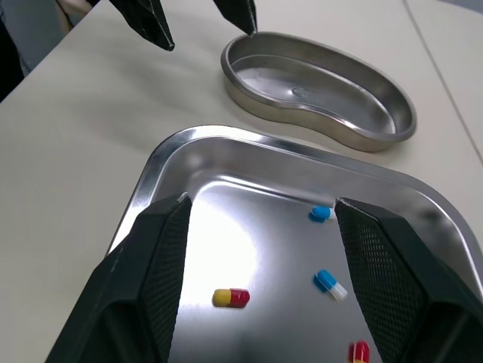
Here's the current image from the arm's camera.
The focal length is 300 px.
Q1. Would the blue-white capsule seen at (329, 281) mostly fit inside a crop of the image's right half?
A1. yes

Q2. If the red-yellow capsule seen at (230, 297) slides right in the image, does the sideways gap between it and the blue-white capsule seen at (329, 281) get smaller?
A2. yes

